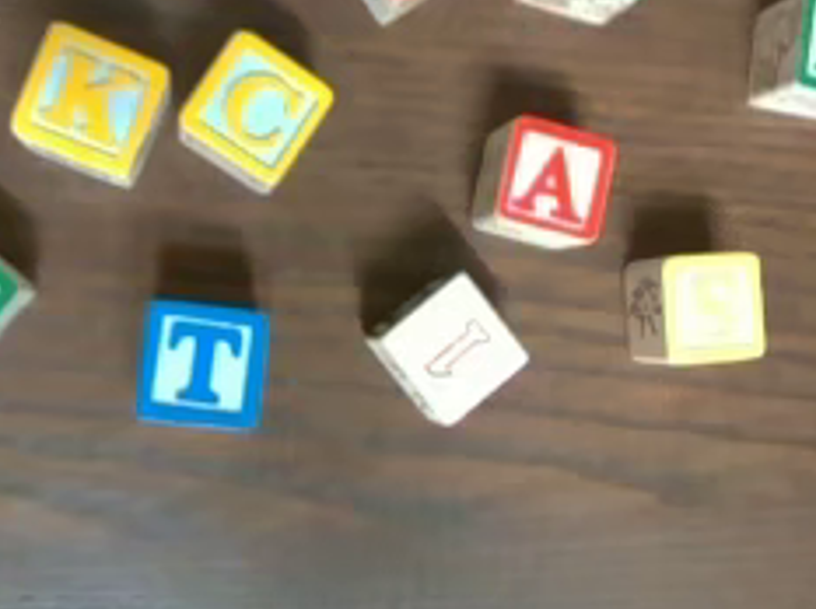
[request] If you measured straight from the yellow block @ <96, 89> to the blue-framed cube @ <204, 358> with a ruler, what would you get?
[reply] 2.8 inches.
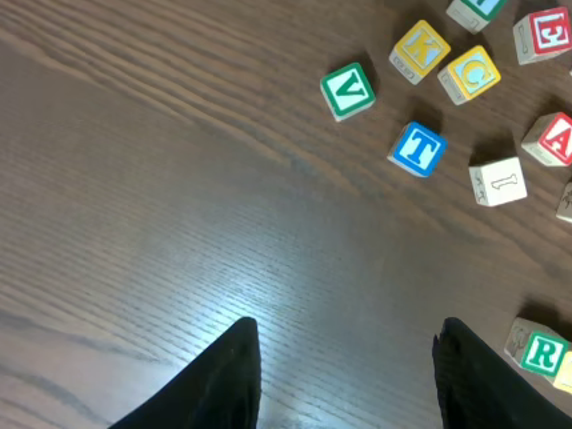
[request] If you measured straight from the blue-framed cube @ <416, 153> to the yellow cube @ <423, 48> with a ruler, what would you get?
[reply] 2.9 inches.
